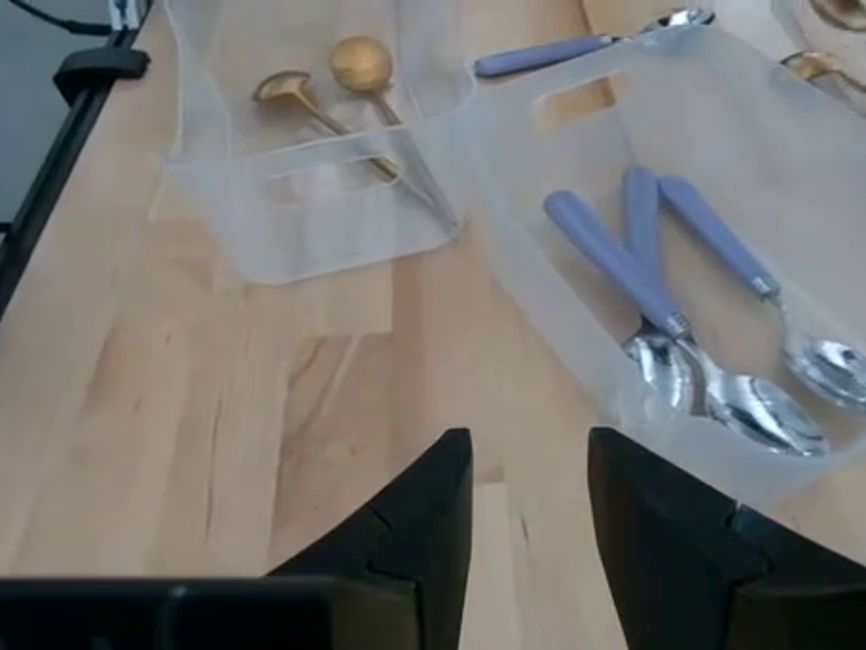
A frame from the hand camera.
If this scene were split into depth-ordered layers for compositing, would the layer for the silver spoon at [832, 368] sit above the layer for the gold spoon at [815, 65]?

Yes

For an observer way out past the gold spoon at [815, 65] and the silver spoon at [832, 368], facing the camera, which would be the foreground object, the gold spoon at [815, 65] or the silver spoon at [832, 368]?

The gold spoon

